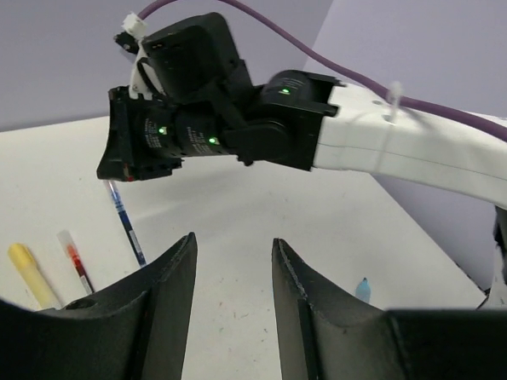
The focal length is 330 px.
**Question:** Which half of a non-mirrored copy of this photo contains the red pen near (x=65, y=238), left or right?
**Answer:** left

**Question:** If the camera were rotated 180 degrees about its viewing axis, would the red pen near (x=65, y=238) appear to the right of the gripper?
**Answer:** yes

